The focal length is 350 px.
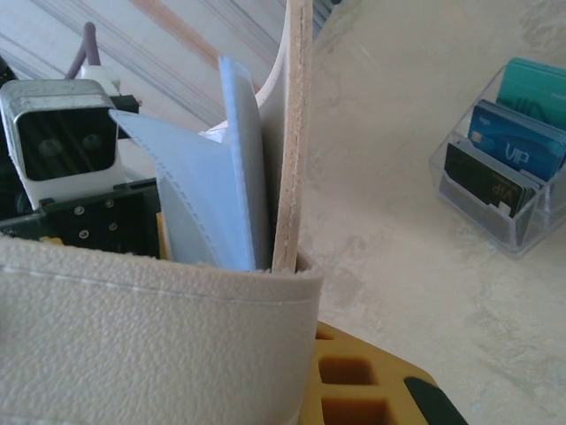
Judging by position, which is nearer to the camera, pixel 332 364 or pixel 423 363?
pixel 332 364

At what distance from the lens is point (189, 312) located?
4.7 centimetres

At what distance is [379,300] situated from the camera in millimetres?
357

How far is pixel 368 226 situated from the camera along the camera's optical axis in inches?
16.24

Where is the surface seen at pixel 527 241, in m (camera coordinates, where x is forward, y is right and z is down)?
(0.274, 0.195, 0.024)

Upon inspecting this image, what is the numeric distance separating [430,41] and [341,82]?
0.520ft

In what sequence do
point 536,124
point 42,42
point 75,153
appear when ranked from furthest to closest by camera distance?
1. point 42,42
2. point 536,124
3. point 75,153

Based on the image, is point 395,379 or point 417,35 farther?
point 417,35

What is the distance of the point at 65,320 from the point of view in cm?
4.4

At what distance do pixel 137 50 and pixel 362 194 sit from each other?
1.691 ft

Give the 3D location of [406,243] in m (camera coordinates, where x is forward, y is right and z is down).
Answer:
(0.364, 0.131, 0.035)

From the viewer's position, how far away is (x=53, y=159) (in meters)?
0.17

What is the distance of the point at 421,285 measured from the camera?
0.33 metres

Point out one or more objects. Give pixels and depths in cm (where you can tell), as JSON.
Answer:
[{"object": "clear stand", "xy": [531, 232]}, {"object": "credit cards", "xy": [505, 141], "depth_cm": 28.1}]

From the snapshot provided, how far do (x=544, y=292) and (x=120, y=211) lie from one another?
0.986 feet

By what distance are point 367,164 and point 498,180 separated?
20.0 centimetres

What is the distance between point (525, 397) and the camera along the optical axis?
239mm

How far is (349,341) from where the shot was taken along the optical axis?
7.8 cm
